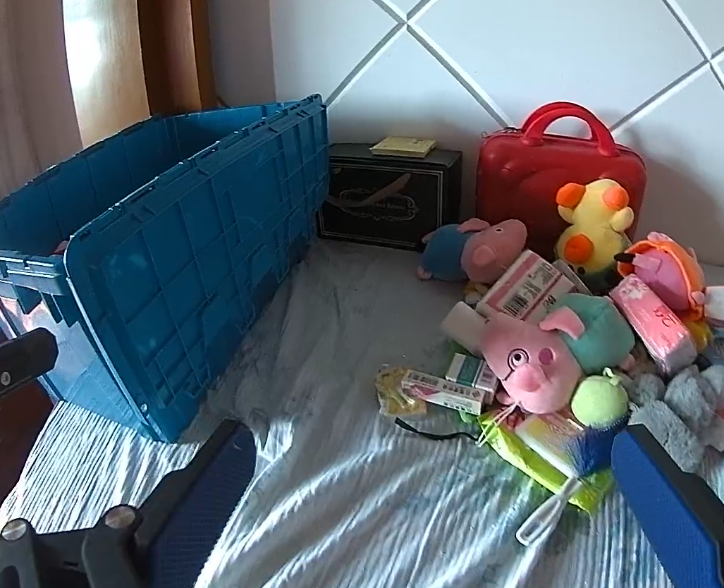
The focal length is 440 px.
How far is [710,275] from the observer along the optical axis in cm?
68.0

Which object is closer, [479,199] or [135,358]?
[135,358]

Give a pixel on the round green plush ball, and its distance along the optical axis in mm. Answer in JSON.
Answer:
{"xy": [600, 398], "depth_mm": 394}

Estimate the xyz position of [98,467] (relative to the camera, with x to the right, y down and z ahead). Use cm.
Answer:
(-36.2, 22.3, 46.8)

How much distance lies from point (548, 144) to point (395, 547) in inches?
24.46

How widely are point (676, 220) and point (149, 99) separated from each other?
116.3 cm

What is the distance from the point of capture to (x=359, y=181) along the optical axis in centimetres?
79.4

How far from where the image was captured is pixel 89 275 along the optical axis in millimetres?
310

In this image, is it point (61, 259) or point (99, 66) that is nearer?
point (61, 259)

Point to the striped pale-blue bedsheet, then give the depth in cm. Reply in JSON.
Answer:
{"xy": [402, 564], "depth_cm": 35.4}

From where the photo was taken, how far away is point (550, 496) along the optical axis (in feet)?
1.264

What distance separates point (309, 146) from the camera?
0.679m

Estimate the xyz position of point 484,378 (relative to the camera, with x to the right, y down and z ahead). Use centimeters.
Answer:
(13.7, 9.6, 46.9)

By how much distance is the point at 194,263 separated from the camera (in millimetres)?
440

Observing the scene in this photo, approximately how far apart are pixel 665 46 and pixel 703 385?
62.0 centimetres

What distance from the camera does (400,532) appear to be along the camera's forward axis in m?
0.382

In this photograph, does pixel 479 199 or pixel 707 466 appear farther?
pixel 479 199

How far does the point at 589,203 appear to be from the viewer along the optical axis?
1.865 feet

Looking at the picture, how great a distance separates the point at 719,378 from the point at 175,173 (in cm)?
63.9

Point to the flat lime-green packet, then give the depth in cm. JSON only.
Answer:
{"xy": [537, 464], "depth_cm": 39.9}
